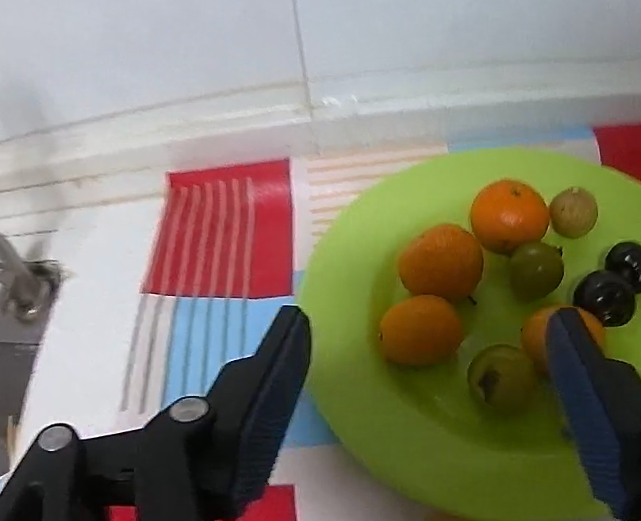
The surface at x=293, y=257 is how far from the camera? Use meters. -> 0.271
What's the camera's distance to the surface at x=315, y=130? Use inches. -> 11.7
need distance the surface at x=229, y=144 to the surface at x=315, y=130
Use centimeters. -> 5.6
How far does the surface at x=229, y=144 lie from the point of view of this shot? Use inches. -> 12.0
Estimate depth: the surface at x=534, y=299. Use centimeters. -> 21.8
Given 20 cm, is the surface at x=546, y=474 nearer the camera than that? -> yep
